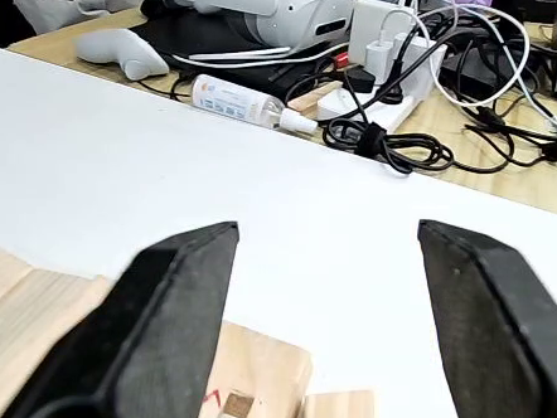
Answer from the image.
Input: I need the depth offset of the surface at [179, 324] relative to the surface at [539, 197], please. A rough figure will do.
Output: I'd say -11 inches.
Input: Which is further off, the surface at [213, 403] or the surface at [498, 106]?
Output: Probably the surface at [498, 106].
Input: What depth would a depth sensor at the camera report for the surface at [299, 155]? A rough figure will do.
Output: Estimated at 15 inches.
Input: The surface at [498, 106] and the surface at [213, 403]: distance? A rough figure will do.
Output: 20 inches or so.
